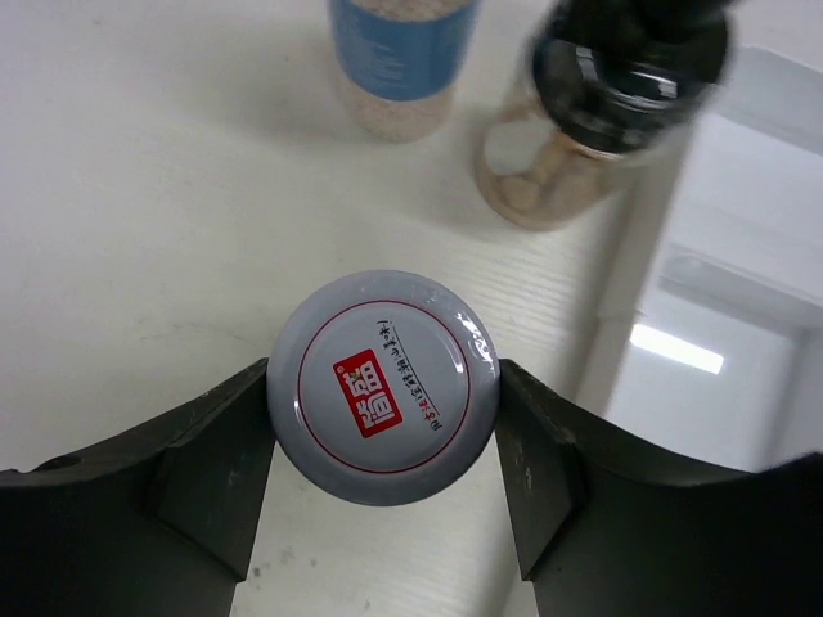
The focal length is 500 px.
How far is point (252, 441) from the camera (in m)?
0.122
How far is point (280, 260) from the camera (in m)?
0.247
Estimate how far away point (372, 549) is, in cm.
23.4
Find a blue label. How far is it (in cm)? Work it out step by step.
Position in the image: (401, 61)
Endpoints: (337, 50), (464, 50)
Apparent size = 464 - 337 = 127 px
Actual size: about 5.1 cm
Depth = focal length * actual size / apparent size = 500 * 5.1 / 127 = 20.1 cm
